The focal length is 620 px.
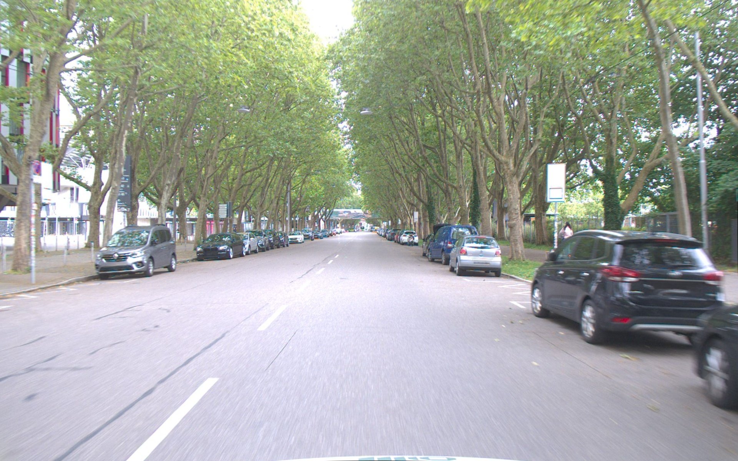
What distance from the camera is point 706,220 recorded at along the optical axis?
25.1 meters

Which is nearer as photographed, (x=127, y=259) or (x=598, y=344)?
(x=598, y=344)

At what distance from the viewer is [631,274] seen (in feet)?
27.7

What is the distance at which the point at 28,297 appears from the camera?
53.2ft

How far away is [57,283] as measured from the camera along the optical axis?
2002 centimetres

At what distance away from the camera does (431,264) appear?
29.2m

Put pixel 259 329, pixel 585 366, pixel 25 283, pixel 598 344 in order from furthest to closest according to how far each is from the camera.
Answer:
pixel 25 283 > pixel 259 329 > pixel 598 344 > pixel 585 366

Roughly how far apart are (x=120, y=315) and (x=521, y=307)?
7959 millimetres

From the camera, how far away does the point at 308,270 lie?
23800 mm

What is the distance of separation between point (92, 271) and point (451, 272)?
14.1 metres

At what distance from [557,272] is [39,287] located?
1553cm

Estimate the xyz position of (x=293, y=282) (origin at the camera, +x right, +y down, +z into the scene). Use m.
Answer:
(-2.41, 1.57, 18.22)

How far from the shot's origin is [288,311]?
1163 cm

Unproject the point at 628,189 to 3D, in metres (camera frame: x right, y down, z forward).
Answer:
(16.53, -2.31, 40.53)

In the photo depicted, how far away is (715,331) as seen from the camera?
241 inches

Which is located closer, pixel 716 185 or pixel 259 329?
pixel 259 329

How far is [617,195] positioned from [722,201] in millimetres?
10839

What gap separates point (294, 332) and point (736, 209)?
75.1 feet

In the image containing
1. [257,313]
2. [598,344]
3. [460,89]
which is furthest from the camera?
[460,89]

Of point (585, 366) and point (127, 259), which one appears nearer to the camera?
point (585, 366)

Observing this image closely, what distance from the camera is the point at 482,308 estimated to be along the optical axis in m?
12.7

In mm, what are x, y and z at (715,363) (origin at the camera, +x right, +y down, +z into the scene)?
(3357, 1289, 6120)

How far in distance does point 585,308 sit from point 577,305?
55 centimetres
